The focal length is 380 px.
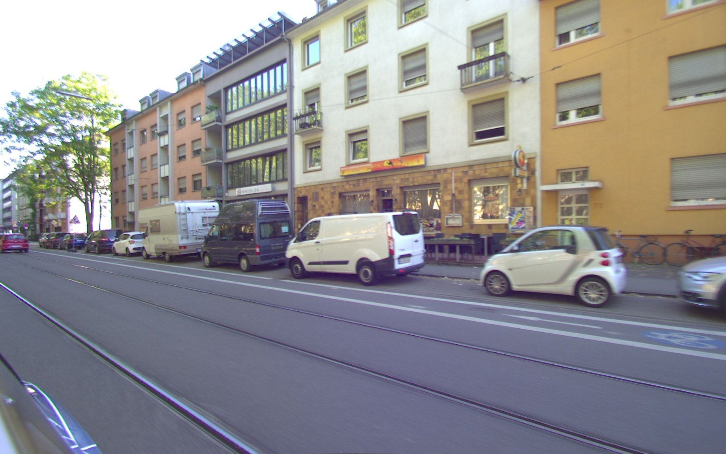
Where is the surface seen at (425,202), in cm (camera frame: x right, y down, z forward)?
(324, -105, 1794)

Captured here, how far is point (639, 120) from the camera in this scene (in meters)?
12.2

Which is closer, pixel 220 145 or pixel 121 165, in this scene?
pixel 220 145

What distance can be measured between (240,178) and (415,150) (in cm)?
1703

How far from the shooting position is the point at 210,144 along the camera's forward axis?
30.8 meters

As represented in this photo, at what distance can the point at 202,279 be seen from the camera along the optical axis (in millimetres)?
11708

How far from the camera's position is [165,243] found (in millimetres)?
18800

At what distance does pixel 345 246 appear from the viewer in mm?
10897

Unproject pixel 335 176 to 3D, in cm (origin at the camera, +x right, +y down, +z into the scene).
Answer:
(-122, -272, 2131)

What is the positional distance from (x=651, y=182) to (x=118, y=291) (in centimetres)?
1582

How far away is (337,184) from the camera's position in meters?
21.1

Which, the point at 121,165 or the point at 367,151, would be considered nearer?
the point at 367,151

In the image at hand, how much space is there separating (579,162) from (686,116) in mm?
3061

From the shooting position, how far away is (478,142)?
15871mm

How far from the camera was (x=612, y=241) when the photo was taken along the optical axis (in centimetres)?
716

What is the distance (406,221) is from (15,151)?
52.3m

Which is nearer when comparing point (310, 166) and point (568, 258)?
point (568, 258)

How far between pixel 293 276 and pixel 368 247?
3.54m

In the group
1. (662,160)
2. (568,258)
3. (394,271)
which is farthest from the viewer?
(662,160)

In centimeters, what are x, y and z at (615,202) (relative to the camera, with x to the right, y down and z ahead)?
(868, -77, 1268)

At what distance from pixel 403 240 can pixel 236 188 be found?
66.5 ft

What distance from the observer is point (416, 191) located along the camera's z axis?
1826 centimetres

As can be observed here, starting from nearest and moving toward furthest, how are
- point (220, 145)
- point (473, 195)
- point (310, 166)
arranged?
point (473, 195)
point (310, 166)
point (220, 145)
